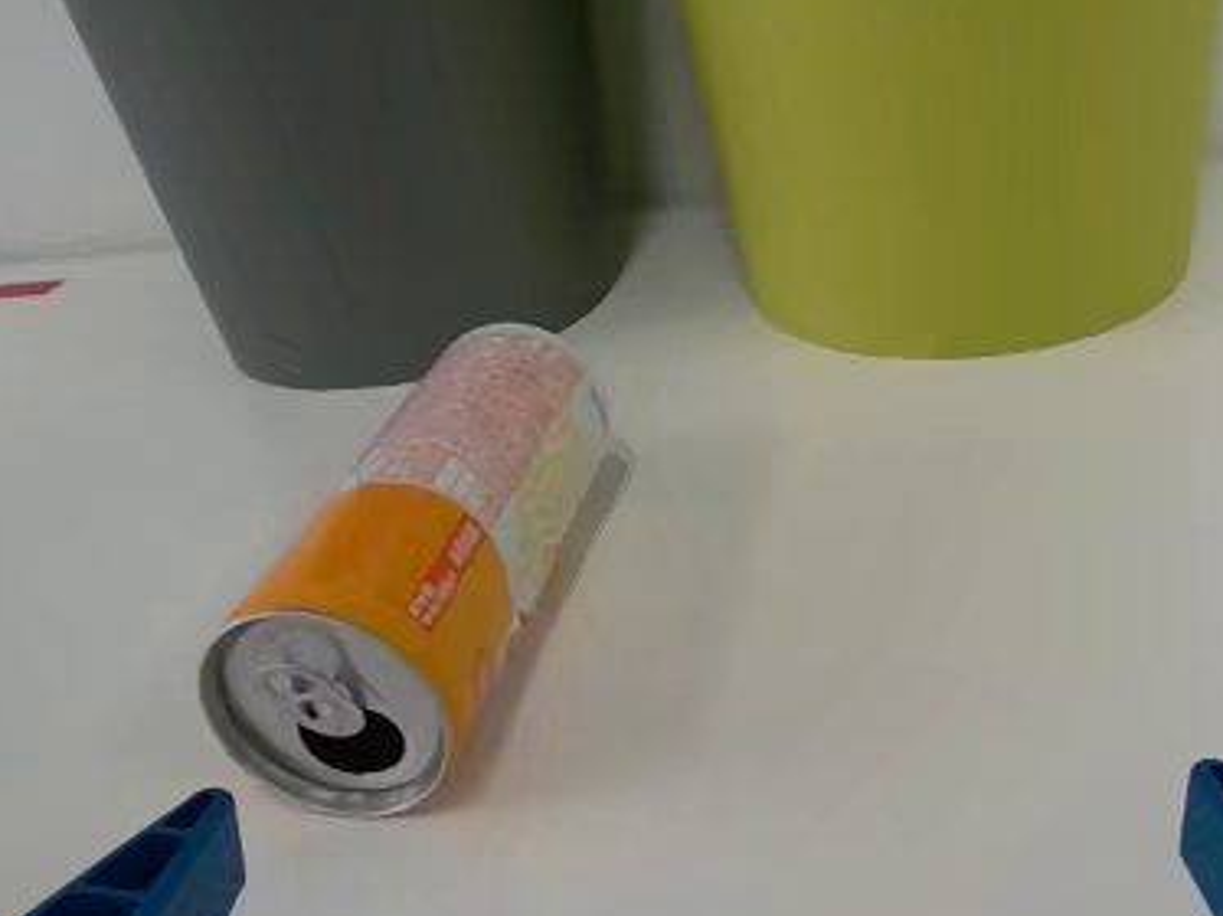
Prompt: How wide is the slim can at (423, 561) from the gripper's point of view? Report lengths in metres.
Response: 0.052 metres

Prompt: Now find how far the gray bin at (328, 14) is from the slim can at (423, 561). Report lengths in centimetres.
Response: 20.3 centimetres

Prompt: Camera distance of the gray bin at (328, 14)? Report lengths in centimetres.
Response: 38.2 centimetres

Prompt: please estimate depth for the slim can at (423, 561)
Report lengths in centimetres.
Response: 26.1 centimetres

